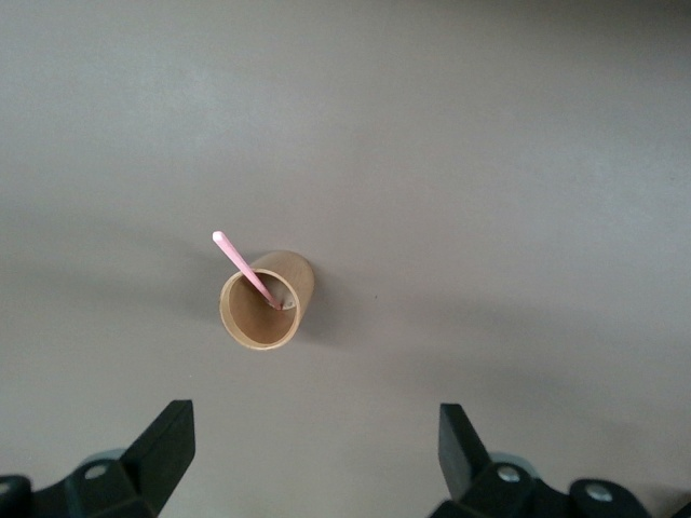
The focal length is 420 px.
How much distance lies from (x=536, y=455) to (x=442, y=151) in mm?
425

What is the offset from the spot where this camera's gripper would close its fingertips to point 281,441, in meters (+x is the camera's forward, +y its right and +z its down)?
(0.406, -0.081, 0.188)

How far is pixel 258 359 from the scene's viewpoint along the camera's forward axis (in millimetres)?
549

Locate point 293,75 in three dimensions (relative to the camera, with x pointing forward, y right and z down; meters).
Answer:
(0.487, -0.064, -0.217)

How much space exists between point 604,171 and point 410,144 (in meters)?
0.233

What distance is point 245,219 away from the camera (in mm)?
518

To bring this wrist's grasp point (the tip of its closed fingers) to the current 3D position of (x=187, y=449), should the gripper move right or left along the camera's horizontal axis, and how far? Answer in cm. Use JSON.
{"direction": "left", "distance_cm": 4.5}

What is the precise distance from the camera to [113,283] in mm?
537

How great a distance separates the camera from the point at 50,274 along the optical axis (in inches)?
21.18

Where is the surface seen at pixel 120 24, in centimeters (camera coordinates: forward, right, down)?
(48.3, -26.6, -27.6)

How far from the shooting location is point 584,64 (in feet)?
1.559

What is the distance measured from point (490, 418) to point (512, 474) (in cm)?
50.0

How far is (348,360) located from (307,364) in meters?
0.054

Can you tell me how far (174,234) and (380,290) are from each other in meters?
0.269

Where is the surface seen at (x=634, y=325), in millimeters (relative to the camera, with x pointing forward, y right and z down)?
(526, 364, 82)

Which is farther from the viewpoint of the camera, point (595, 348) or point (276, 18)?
point (595, 348)

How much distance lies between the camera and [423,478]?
22.55 inches

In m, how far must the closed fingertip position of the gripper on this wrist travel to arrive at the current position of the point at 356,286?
0.366

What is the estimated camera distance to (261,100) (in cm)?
49.3

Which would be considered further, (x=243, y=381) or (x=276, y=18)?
(x=243, y=381)

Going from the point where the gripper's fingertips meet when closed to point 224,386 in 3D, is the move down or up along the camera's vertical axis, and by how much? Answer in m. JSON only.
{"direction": "down", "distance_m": 0.109}

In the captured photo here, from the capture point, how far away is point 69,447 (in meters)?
0.581

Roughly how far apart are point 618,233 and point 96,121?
25.60 inches

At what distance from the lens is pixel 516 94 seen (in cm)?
48.3
